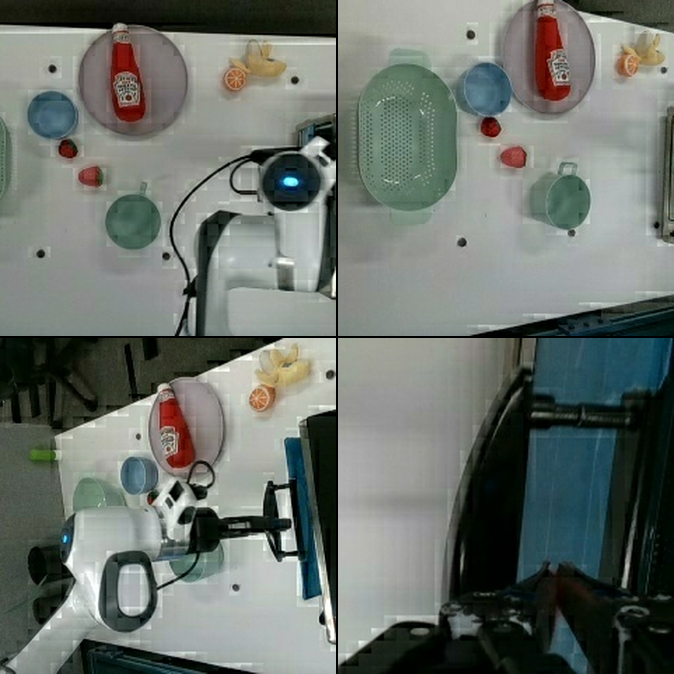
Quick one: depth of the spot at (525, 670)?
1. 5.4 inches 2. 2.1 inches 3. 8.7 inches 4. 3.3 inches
4.
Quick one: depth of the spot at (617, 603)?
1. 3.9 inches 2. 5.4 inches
2.
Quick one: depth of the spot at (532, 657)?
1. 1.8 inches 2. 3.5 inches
2.
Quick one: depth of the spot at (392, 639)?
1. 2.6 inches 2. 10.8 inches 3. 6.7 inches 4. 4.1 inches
4.
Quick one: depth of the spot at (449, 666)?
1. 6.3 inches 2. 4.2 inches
2.
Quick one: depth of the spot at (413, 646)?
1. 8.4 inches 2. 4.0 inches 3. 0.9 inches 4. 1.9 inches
2.
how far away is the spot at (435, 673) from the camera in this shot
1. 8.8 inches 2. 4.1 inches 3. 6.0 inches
2.
